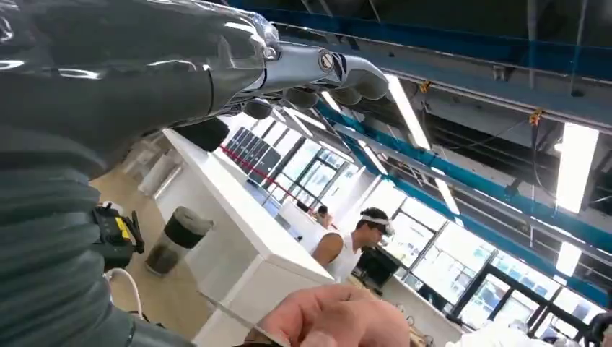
[request] Is distance camera to the surface at (x=203, y=139) smaller than 20 inches?
[reply] no
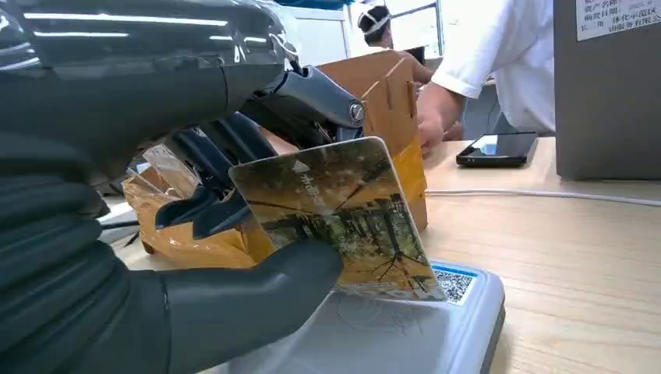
[request] Is distance camera to the surface at (x=152, y=201) smaller than 7 inches?
[reply] no
